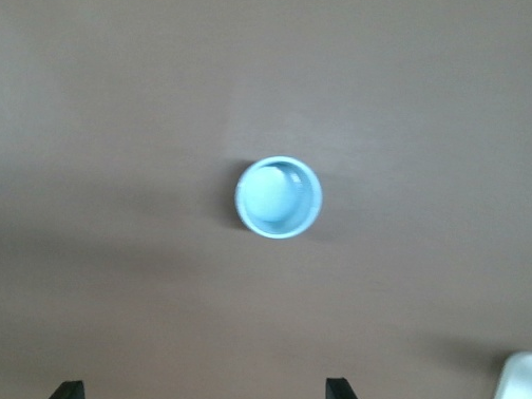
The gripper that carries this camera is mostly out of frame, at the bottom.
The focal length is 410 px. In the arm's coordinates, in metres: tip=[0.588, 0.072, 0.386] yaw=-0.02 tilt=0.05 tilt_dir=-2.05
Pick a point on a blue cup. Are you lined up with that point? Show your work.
Blue cup: pixel (278, 194)
Going straight down, the gripper lands at: (228, 236)
Error right in the picture ≈ 0.065 m
Error up in the picture ≈ 0.055 m
Picture right, in the arm's axes = (cos(yaw), sin(yaw)) = (cos(-0.02), sin(-0.02)) = (1.000, -0.020)
Picture up, in the arm's axes = (-sin(yaw), cos(yaw)) = (0.020, 1.000)
Move = error right · picture right + error up · picture up = 0.065 · (1.000, -0.020) + 0.055 · (0.020, 1.000) = (0.066, 0.054) m
Goal = tip + move = (0.588, 0.072) + (0.066, 0.054) = (0.654, 0.126) m
Distance to move = √(0.066² + 0.054²) = 0.085 m
Lined up (within 0.02 m)? 0.085 ≥ 0.02, so no
